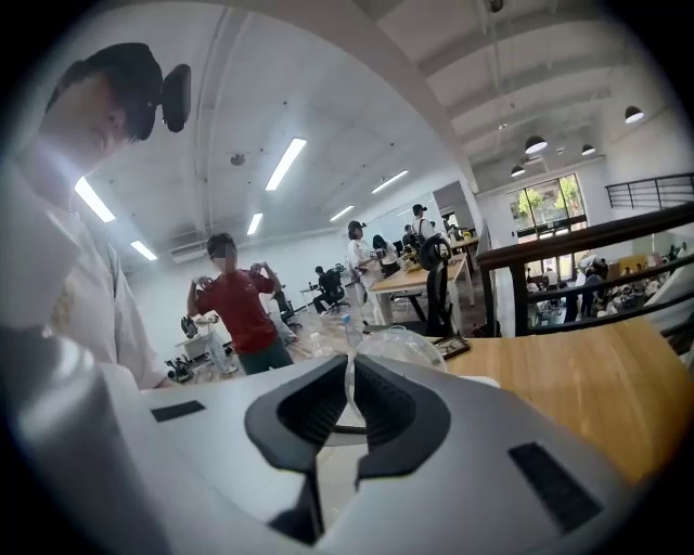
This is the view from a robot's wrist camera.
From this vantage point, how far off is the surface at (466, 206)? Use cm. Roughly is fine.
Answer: around 403 centimeters
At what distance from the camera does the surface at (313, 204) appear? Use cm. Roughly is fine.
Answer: around 561 centimeters
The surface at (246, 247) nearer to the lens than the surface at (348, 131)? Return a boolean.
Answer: false
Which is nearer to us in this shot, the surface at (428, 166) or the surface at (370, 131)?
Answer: the surface at (370, 131)
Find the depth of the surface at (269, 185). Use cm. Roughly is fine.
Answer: around 236 centimeters
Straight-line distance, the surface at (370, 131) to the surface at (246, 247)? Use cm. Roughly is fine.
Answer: around 458 centimeters
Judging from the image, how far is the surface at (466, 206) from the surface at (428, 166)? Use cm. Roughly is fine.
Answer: around 166 centimeters
